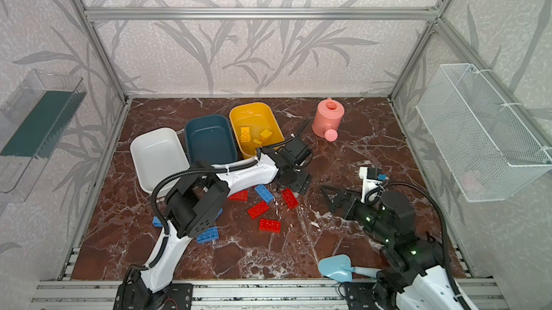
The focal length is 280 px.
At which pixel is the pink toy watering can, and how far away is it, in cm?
(329, 111), 102.2 cm
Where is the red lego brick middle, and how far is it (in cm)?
(262, 207), 89.6 cm
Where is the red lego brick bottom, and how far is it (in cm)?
(271, 226), 85.9 cm
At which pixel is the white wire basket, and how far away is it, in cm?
(486, 159), 77.8 cm
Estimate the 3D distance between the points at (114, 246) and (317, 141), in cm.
76.5
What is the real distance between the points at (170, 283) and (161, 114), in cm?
67.5
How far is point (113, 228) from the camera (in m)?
0.875
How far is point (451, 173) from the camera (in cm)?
77.3
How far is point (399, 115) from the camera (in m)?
1.222
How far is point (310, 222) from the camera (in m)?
0.885
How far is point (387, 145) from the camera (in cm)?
107.0
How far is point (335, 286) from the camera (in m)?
0.783
